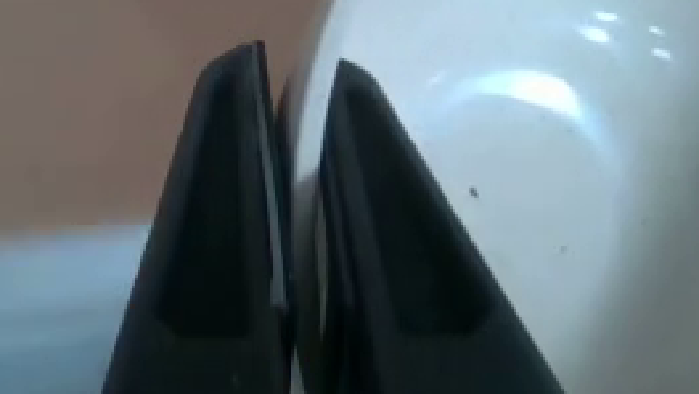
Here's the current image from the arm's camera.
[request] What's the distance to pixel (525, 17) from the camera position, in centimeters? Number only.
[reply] 16
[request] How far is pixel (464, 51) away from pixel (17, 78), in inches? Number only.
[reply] 4
